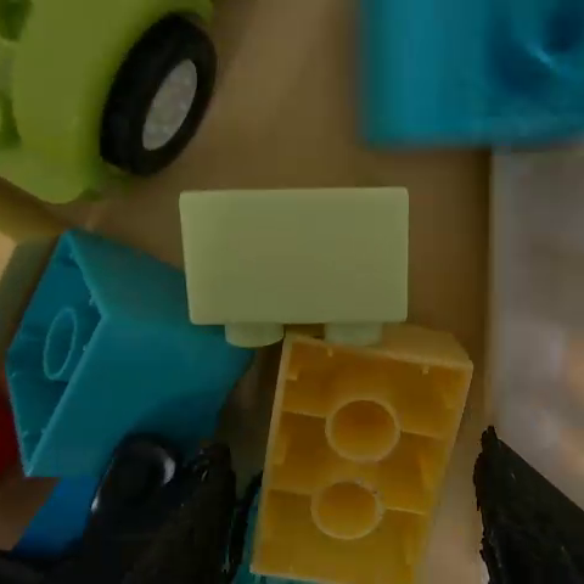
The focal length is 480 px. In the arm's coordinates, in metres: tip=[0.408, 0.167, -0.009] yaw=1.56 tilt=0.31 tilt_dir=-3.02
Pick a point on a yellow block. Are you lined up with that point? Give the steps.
Yellow block: at (354, 456)
Spot straight below the gripper: (348, 469)
Error right in the image ~ 0.002 m
Error up in the image ~ 0.009 m
Image right, in the arm's axes = (cos(yaw), sin(yaw)) = (cos(1.56), sin(1.56)) = (0.011, 1.000)
Image up, in the arm's axes = (-sin(yaw), cos(yaw)) = (-1.000, 0.011)
Move = error right * image right + error up * image up = 0.002 * (0.011, 1.000) + 0.009 * (-1.000, 0.011) = (-0.009, 0.002) m
Target = tip + move = (0.408, 0.167) + (-0.009, 0.002) = (0.399, 0.169) m
Length of the move = sqrt((-0.009)**2 + 0.002**2) = 0.009 m
Lined up (within 0.02 m)? 0.009 < 0.02, so yes
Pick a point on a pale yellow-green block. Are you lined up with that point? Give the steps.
Pale yellow-green block: at (295, 257)
Spot straight below the gripper: (348, 469)
Error right in the image ~ -0.006 m
Error up in the image ~ 0.044 m
Image right, in the arm's axes = (cos(yaw), sin(yaw)) = (cos(1.56), sin(1.56)) = (0.011, 1.000)
Image up, in the arm's axes = (-sin(yaw), cos(yaw)) = (-1.000, 0.011)
Move = error right * image right + error up * image up = -0.006 * (0.011, 1.000) + 0.044 * (-1.000, 0.011) = (-0.044, -0.006) m
Target = tip + move = (0.408, 0.167) + (-0.044, -0.006) = (0.364, 0.161) m
Length of the move = sqrt((-0.044)**2 + (-0.006)**2) = 0.044 m
Lined up (within 0.02 m)? 0.044 >= 0.02, so no
